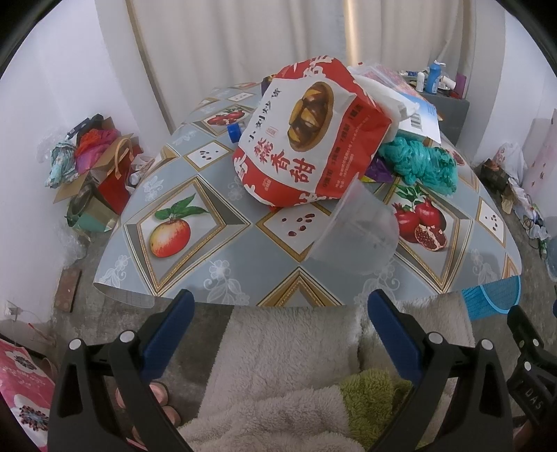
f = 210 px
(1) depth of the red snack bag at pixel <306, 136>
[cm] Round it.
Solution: 18
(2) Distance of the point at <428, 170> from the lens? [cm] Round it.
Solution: 23
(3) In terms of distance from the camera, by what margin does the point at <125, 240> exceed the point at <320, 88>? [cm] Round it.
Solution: 8
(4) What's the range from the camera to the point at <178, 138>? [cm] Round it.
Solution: 38
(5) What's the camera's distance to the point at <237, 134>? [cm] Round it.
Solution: 30
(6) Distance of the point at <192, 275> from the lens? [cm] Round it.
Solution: 21
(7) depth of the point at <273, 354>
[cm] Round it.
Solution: 18
